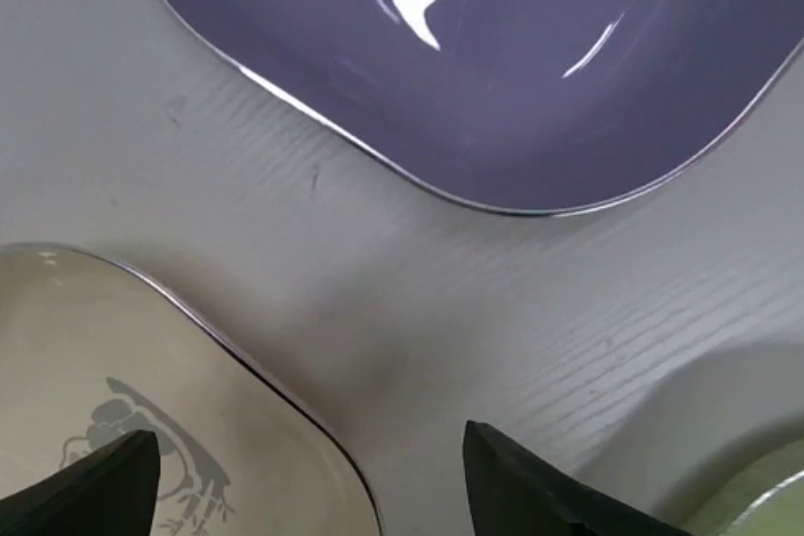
The lavender plate located at (524, 86) is located 97 mm from the end effector's fingertips.
With the gripper as reference, the beige plate located at (45, 351) sits to the left.
Depth-wise, along the approach, the beige plate located at (45, 351) lies in front of the fingers by 49 mm.
